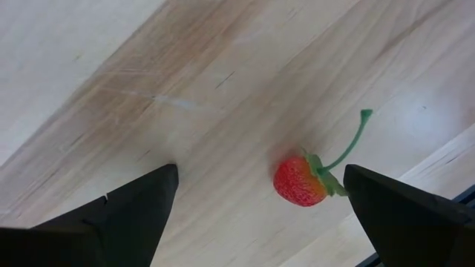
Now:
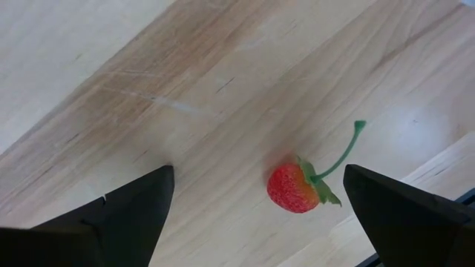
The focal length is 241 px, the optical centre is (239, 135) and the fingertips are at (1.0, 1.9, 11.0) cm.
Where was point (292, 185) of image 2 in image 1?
[299, 178]
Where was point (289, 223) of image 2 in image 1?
[297, 217]
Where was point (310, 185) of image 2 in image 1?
[317, 177]
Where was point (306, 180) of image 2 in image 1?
[313, 173]
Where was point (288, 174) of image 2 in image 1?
[294, 167]
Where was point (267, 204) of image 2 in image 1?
[274, 198]
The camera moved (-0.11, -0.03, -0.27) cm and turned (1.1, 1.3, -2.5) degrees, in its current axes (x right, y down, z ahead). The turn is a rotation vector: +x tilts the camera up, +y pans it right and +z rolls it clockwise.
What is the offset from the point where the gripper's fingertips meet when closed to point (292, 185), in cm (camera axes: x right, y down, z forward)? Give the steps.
Match in image 1: (299, 178)
Lens distortion: small
With the camera's turn undone = (299, 178) rotated by (-1.1, -1.3, 2.5) degrees = (291, 185)
Disparity in x = 291 − 292 = -1 px, too small to triangulate
Estimated depth ≈ 10.7 cm
Right of the camera = (x − centre x) × depth / focal length = (292 − 239) × 10.7 / 241 = 2.4 cm
Down from the camera = (y − centre y) × depth / focal length = (185 − 135) × 10.7 / 241 = 2.2 cm
Offset = (right, down, depth) − fingertips = (2.4, 2.2, 10.7) − (1.0, 1.9, 11.0) = (1.4, 0.3, -0.3) cm
Would the fingertips close on that exact spot? yes
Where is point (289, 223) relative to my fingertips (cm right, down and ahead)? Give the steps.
Match in image 1: (297, 217)
Lens distortion: small
With the camera's turn undone = (297, 217) rotated by (-1.1, -1.3, 2.5) degrees = (288, 224)
Disparity in x = 288 − 289 = -1 px, too small to triangulate
Estimated depth ≈ 13.0 cm
Right of the camera = (x − centre x) × depth / focal length = (289 − 239) × 13.0 / 241 = 2.7 cm
Down from the camera = (y − centre y) × depth / focal length = (223 − 135) × 13.0 / 241 = 4.7 cm
Offset = (right, down, depth) − fingertips = (2.7, 4.7, 13.0) − (1.0, 1.9, 11.0) = (1.7, 2.8, 2.0) cm
Would the fingertips close on that exact spot? no
